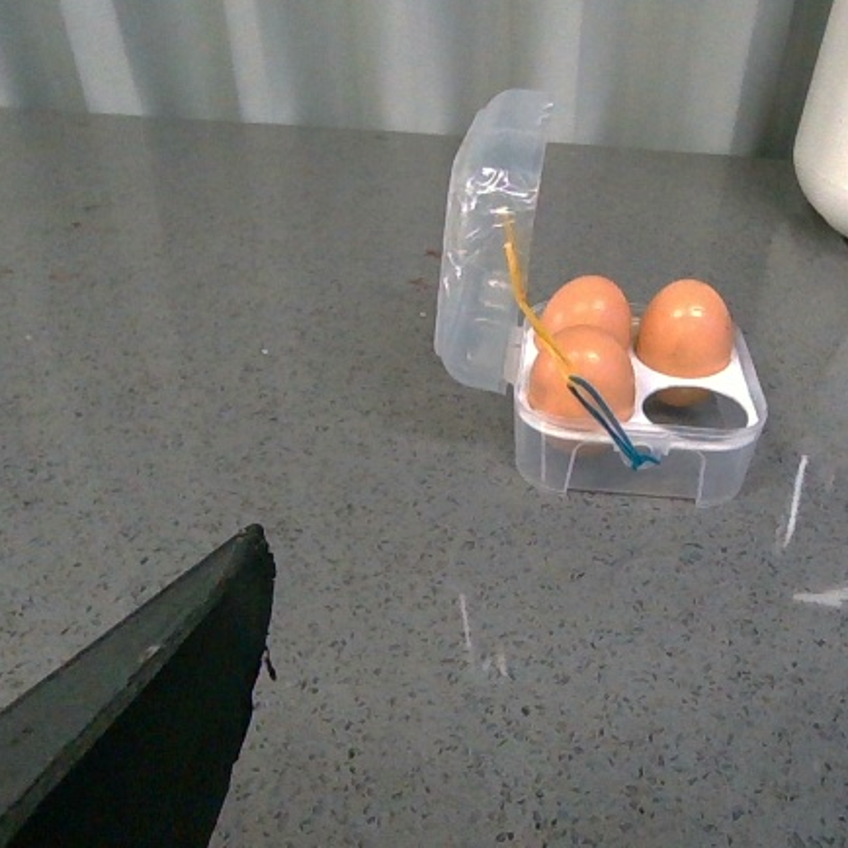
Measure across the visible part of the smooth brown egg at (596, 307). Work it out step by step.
True size ≈ 3.5 cm
Opposite edges: (549, 299), (629, 314)
Size in the image = √((629 − 549)² + (314 − 299)²) = 81 px
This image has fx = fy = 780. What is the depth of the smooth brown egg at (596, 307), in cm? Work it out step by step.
Depth = focal length × true size / size in the image = 780 × 3.5 / 81 = 33.7 cm
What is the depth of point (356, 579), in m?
0.270
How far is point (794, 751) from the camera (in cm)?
22.3
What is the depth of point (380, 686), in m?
0.235
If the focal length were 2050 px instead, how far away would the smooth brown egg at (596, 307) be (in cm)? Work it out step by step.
Depth = focal length × true size / size in the image = 2050 × 3.5 / 81 = 88.6 cm
